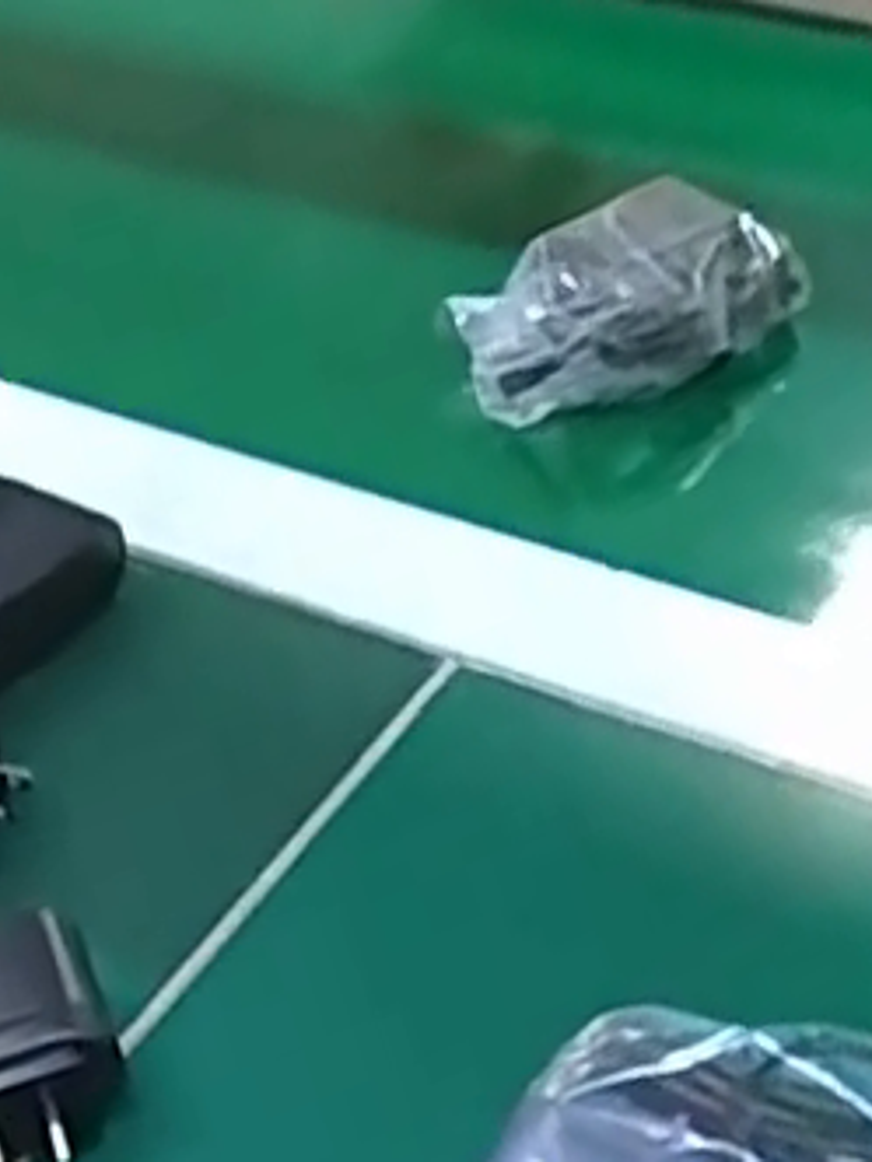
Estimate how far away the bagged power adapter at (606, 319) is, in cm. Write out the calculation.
Opposite edges: (474, 400), (791, 240)
Physical size ≈ 11.6 cm
Apparent size = sqrt((791 - 474)^2 + (400 - 240)^2) = 355 px
Focal length ≈ 2010 px
Distance = focal length * physical size / apparent size = 2010 * 11.6 / 355 = 65.7 cm
